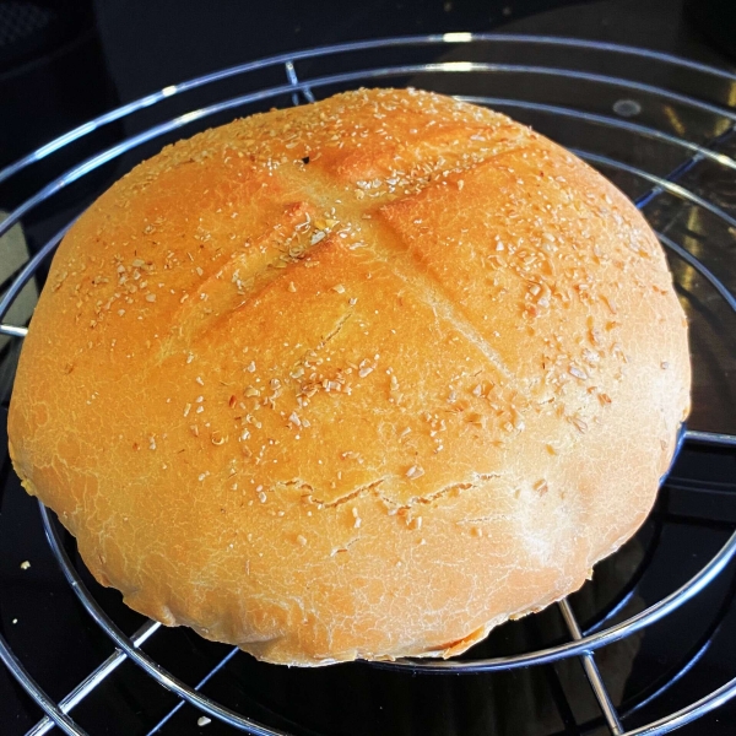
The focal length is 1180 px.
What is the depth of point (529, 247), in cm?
40.6
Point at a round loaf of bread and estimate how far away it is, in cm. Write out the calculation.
Location: (353, 379)
Endpoints: (10, 428), (682, 330)
Apparent size = √((682 - 10)² + (428 - 330)²) = 679 px
Actual size ≈ 22.5 cm
Depth = focal length × actual size / apparent size = 1180 × 22.5 / 679 = 39.1 cm
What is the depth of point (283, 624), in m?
0.369
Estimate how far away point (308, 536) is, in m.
0.367
